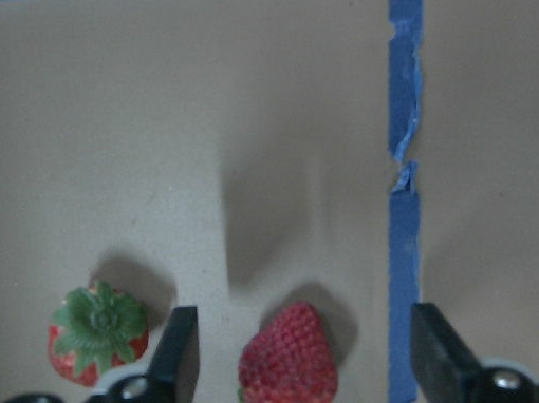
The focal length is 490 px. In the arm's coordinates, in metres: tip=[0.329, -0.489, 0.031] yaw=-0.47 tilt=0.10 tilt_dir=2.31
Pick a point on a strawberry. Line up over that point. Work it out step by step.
Strawberry: at (286, 365)
Going straight down, the gripper lands at: (305, 293)
Gap right in the image ≈ -0.006 m
Gap up in the image ≈ -0.021 m
Image right, in the arm's axes = (cos(yaw), sin(yaw)) = (cos(-0.47), sin(-0.47)) = (0.892, -0.453)
Image up, in the arm's axes = (-sin(yaw), cos(yaw)) = (0.453, 0.892)
Move = gap right · image right + gap up · image up = -0.006 · (0.892, -0.453) + (-0.021) · (0.453, 0.892) = (-0.015, -0.016) m
Target = tip + move = (0.329, -0.489) + (-0.015, -0.016) = (0.314, -0.505) m
Length of the move = √((-0.015)² + (-0.016)²) = 0.022 m
Already lined up (within 0.02 m)? 0.022 ≥ 0.02, so no
